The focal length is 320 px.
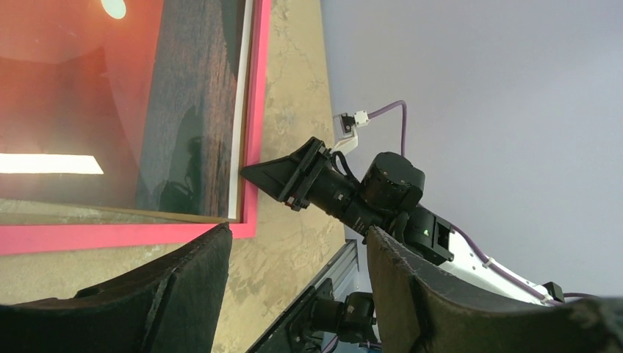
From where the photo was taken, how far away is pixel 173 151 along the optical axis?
36.6 centimetres

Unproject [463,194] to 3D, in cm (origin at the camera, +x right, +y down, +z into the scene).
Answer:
(35.8, 3.7, 76.7)

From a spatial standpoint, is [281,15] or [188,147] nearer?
[188,147]

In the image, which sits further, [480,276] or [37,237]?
[480,276]

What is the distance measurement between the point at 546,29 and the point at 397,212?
564 millimetres

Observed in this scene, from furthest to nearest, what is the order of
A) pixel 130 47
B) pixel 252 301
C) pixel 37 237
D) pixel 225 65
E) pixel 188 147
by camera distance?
1. pixel 252 301
2. pixel 225 65
3. pixel 188 147
4. pixel 130 47
5. pixel 37 237

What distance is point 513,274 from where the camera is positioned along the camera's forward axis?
0.440 metres

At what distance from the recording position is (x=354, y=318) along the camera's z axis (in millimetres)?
588

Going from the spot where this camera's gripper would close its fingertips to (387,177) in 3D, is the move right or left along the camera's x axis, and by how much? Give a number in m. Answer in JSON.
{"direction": "right", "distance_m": 0.089}

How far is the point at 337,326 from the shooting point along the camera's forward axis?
60.9cm

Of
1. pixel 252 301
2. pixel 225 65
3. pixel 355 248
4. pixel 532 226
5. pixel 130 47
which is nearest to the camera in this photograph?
pixel 130 47

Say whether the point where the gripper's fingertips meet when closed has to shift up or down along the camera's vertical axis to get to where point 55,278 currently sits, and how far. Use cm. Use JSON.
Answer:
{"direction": "down", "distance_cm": 5.8}

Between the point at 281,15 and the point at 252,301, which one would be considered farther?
the point at 281,15

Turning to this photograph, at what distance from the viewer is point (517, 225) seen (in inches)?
28.69

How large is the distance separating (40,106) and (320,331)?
588 millimetres

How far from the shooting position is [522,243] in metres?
0.731

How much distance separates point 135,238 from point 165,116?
13.8 cm

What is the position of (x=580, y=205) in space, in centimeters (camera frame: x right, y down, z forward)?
(56.7, 5.6, 66.9)

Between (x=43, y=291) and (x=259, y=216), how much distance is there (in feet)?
0.966

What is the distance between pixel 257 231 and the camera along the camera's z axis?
1.670 feet

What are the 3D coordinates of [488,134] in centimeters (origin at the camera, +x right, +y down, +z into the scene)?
(39.5, -10.2, 71.9)

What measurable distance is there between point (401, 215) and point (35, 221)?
360 mm

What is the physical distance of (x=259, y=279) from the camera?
0.511m

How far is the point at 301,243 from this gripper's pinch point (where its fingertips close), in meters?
0.500

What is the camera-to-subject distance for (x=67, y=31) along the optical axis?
27.3 centimetres

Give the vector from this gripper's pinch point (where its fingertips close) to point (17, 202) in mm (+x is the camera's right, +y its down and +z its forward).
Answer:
(-221, -6, 92)

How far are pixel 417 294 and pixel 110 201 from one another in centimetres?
31.6
